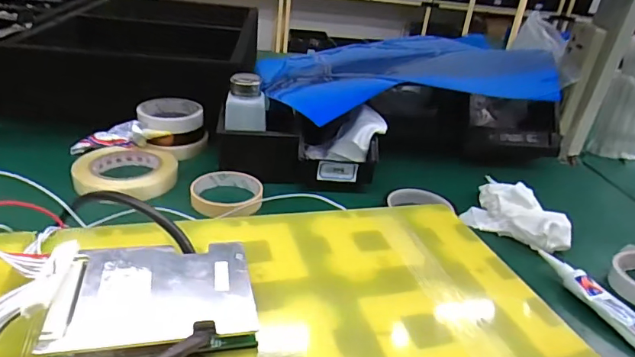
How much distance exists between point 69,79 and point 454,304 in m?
0.742

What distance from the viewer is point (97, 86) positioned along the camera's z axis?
76.6cm

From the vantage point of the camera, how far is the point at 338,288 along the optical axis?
0.734ft

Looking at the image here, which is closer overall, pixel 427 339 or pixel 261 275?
pixel 427 339

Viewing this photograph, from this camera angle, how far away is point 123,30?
0.966 m

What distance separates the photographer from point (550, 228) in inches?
19.73

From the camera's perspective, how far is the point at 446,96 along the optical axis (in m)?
0.742

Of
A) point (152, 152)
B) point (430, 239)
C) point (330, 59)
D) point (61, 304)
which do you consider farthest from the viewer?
point (330, 59)

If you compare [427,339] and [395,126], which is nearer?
[427,339]

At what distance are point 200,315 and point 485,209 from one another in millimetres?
471

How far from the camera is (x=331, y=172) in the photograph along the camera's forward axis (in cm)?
58.5

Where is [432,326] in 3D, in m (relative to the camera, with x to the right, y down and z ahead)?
(0.053, 0.068, 0.208)

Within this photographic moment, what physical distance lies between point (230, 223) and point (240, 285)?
0.069 metres

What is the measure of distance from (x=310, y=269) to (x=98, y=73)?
0.662 metres

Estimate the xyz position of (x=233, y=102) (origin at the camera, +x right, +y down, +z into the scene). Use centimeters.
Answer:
(-10.7, -9.7, 57.8)

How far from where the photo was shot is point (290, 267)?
0.235 m

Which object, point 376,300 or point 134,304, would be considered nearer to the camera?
point 134,304

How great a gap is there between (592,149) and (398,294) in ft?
2.301

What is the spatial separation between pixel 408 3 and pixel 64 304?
2749mm

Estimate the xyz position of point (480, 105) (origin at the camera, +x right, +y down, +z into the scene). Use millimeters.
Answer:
(288, -129, 803)

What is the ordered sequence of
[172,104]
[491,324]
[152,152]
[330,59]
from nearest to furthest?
[491,324] < [152,152] < [172,104] < [330,59]

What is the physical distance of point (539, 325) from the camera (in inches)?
8.37

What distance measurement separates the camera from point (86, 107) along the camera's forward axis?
0.789m
